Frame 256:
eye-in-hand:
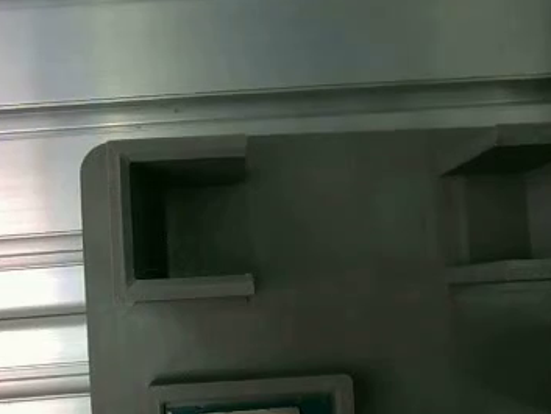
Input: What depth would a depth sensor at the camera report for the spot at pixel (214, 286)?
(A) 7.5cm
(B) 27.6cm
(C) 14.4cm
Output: (C)
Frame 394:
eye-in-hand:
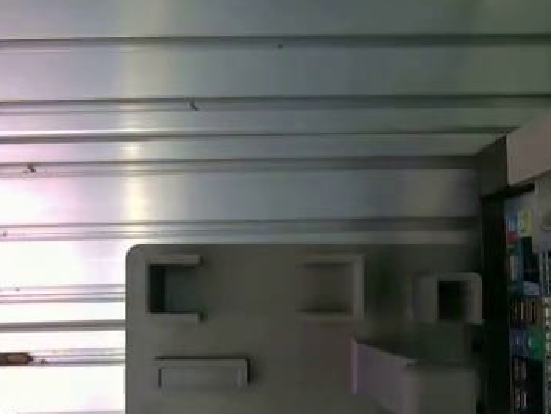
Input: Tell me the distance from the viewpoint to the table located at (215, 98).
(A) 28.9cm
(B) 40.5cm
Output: (B)
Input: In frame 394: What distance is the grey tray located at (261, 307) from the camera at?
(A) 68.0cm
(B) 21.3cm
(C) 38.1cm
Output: (C)
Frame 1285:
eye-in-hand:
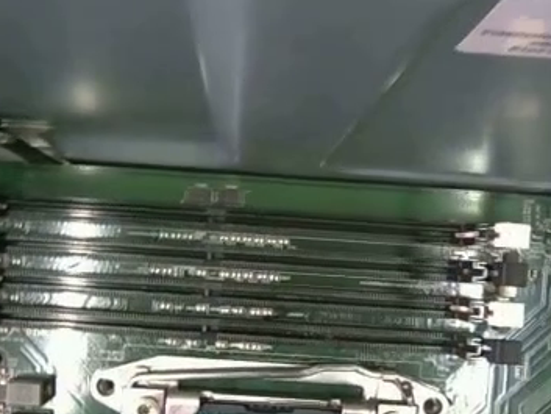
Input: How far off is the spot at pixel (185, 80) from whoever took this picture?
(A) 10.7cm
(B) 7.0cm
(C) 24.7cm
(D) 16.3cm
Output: (A)
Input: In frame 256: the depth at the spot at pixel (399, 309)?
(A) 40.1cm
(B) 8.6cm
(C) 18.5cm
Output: (C)
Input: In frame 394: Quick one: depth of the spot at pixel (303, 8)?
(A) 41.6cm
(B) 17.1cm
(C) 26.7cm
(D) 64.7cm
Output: (A)
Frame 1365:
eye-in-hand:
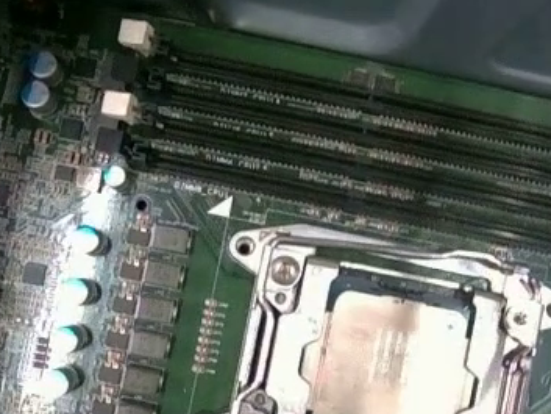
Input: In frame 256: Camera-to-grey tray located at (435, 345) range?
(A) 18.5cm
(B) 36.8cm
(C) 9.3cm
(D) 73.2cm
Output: (A)
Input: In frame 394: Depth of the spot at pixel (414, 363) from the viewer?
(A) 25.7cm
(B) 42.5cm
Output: (A)
